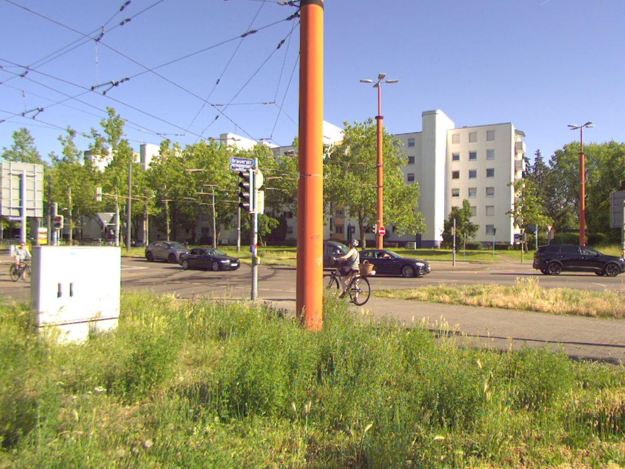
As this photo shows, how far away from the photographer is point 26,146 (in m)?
57.6

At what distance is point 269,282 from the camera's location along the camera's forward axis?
58.9 ft

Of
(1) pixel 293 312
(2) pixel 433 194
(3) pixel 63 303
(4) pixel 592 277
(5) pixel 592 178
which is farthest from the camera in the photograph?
(5) pixel 592 178

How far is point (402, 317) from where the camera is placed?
30.0 ft

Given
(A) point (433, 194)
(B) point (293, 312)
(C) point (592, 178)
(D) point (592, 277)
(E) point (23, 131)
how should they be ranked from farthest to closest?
(C) point (592, 178) > (A) point (433, 194) > (E) point (23, 131) > (D) point (592, 277) > (B) point (293, 312)

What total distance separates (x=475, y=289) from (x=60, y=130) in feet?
172

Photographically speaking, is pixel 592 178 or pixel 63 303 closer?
pixel 63 303

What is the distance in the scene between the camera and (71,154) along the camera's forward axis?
5136 centimetres

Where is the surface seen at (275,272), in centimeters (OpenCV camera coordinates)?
(-190, 191, 2400)

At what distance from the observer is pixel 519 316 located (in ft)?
30.6

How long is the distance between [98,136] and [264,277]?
32559 mm

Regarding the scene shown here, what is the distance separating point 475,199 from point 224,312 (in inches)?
2689

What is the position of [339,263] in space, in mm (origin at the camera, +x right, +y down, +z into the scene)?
(734, 739, 12140)

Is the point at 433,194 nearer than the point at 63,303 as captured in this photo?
No

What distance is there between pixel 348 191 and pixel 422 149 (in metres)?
24.5

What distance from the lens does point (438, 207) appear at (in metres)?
70.9

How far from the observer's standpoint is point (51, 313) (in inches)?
265

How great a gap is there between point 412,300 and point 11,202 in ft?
93.5

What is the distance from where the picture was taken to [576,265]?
79.7ft

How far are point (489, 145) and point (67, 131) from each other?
186ft

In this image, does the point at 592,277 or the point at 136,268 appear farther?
the point at 136,268

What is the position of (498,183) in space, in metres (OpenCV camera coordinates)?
(28.18, -7.38, 68.71)

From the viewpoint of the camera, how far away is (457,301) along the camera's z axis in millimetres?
11626
